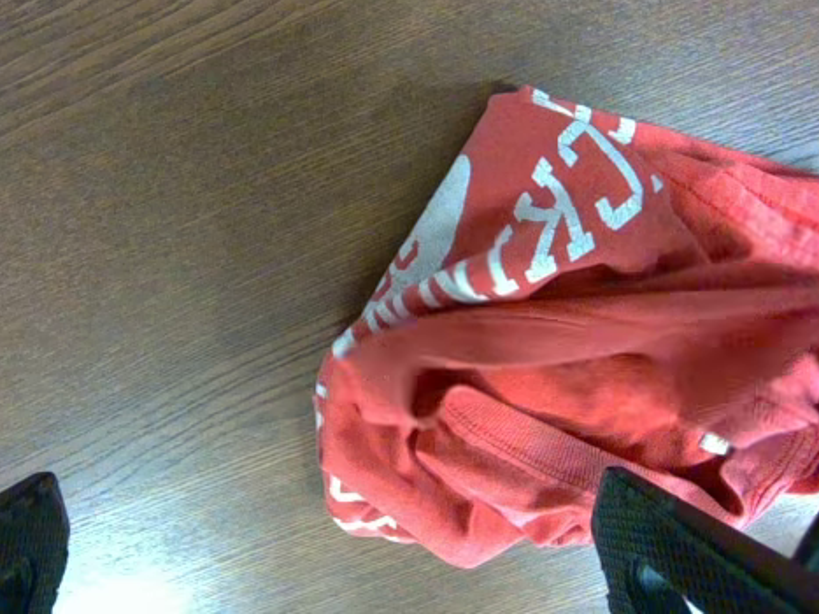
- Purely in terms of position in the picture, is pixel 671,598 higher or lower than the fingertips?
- Lower.
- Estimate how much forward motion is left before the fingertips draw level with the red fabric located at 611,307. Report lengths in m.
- Roughly 0.131 meters.
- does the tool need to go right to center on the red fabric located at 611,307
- Yes.
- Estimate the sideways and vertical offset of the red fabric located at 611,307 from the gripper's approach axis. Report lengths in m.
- Right: 0.110 meters; down: 0.030 meters.
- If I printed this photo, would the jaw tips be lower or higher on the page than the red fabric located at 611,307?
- Lower.
